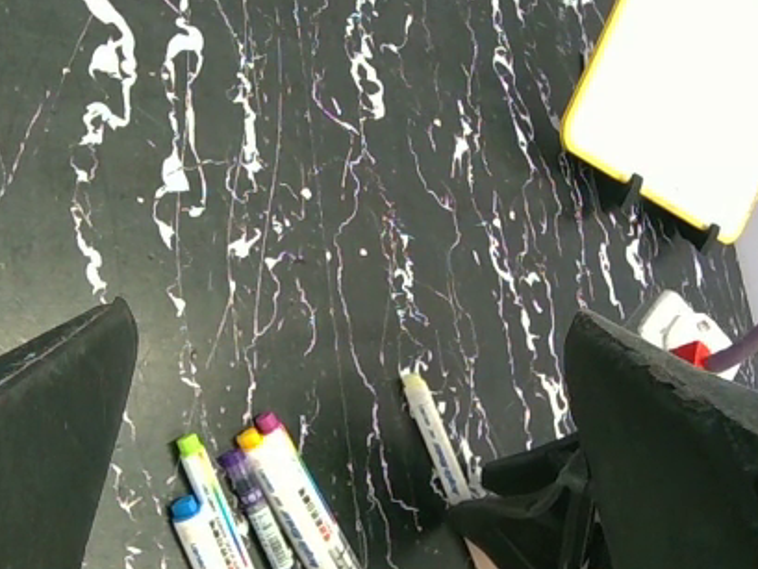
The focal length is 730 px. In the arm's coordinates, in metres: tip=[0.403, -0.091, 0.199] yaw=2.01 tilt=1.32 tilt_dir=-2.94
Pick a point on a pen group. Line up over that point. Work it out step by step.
Pen group: pixel (286, 512)
Going straight down, the gripper lands at: (25, 403)
Error right in the image ≈ 0.120 m
Error up in the image ≈ -0.040 m
Image right, in the arm's axes = (cos(yaw), sin(yaw)) = (cos(2.01), sin(2.01)) = (-0.425, 0.905)
Image up, in the arm's axes = (-sin(yaw), cos(yaw)) = (-0.905, -0.425)
Move = error right × image right + error up × image up = 0.120 × (-0.425, 0.905) + (-0.040) × (-0.905, -0.425) = (-0.015, 0.126) m
Target = tip + move = (0.403, -0.091) + (-0.015, 0.126) = (0.388, 0.035) m
Distance to move = √((-0.015)² + 0.126²) = 0.127 m
Already lined up (within 0.02 m)? 0.127 ≥ 0.02, so no
